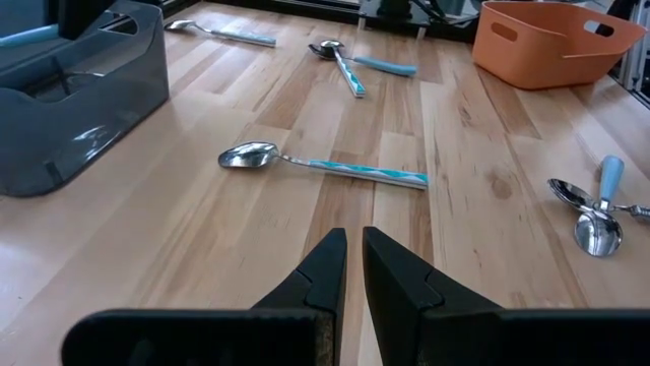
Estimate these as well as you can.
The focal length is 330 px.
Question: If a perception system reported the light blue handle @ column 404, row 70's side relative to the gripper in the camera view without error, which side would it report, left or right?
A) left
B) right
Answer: B

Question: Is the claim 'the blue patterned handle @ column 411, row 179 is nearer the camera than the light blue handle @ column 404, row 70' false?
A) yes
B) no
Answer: B

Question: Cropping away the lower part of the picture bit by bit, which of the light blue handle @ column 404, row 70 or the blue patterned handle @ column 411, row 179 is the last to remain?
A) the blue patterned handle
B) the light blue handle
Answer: B

